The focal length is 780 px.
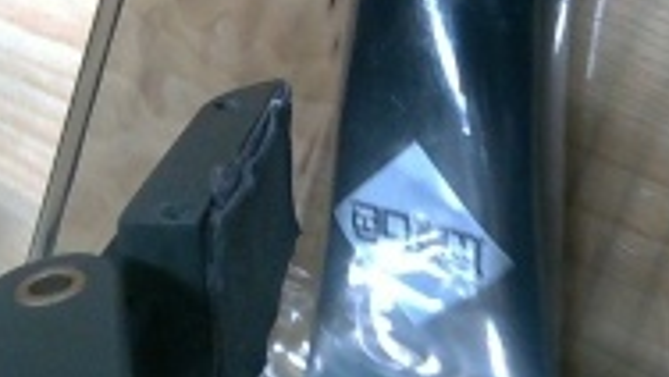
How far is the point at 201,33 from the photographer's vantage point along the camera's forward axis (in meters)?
0.133

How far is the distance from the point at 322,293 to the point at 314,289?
0.019 meters

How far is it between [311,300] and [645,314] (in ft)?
0.251

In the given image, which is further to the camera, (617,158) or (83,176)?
(617,158)

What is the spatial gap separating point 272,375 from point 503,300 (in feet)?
0.249

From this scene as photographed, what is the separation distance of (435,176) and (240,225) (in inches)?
2.71

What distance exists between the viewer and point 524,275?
143 mm

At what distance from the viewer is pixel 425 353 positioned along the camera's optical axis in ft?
0.510

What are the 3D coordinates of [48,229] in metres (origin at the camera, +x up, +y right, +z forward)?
(-0.006, -0.043, 0.126)

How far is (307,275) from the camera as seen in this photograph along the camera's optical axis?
189 millimetres

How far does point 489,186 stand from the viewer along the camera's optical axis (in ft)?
0.454

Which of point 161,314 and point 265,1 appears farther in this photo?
point 265,1

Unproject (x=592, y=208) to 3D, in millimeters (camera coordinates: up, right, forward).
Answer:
(-4, 53, 156)

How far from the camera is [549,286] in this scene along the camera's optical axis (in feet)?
0.474

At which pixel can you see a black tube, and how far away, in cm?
[457,108], 13.6 cm

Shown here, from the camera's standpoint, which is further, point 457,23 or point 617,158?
point 617,158

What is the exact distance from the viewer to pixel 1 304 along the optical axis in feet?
0.227

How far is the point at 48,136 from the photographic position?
230 mm
